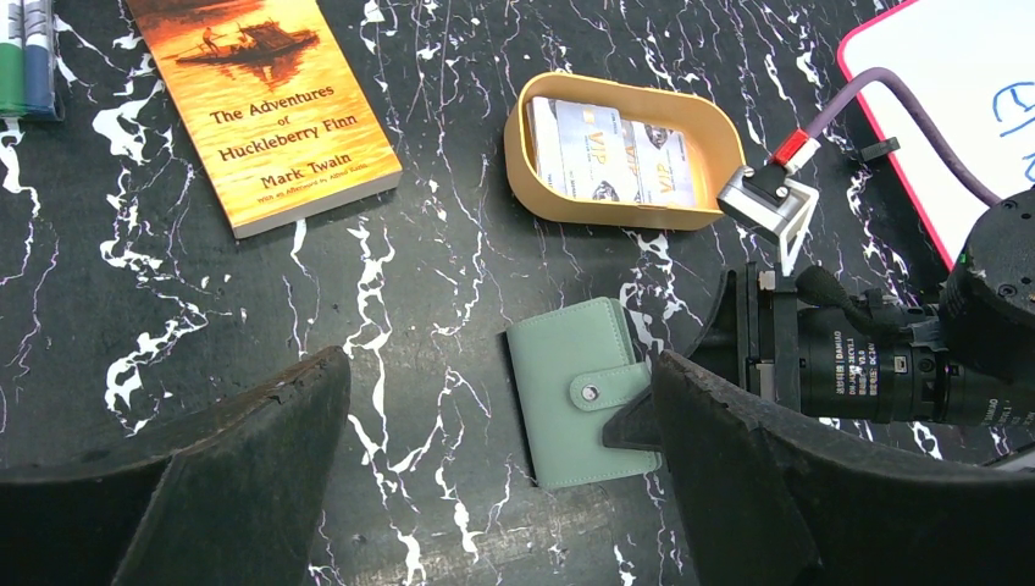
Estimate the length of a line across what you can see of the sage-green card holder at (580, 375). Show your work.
Actual span ~ 10.3 cm
Edge pixels: (568, 308), (603, 480)
Span in the image = sqrt((603 - 568)**2 + (480 - 308)**2) = 176 px
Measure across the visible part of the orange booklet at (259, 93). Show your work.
Actual span ~ 10.6 cm
Edge pixels: (186, 128), (341, 56)
Span in the image = sqrt((341 - 186)**2 + (128 - 56)**2) = 171 px
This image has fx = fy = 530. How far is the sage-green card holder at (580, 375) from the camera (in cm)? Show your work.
Depth = focal length * actual span / span in the image = 530 * 10.3 / 176 = 31.0 cm
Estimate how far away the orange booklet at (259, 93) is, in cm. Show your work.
Depth = focal length * actual span / span in the image = 530 * 10.6 / 171 = 32.9 cm
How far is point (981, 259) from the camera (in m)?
0.182
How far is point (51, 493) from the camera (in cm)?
5.2
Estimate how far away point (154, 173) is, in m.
0.308
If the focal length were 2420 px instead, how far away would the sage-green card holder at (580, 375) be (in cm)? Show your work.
Depth = focal length * actual span / span in the image = 2420 * 10.3 / 176 = 141.6 cm
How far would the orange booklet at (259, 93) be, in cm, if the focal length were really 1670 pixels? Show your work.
Depth = focal length * actual span / span in the image = 1670 * 10.6 / 171 = 103.5 cm
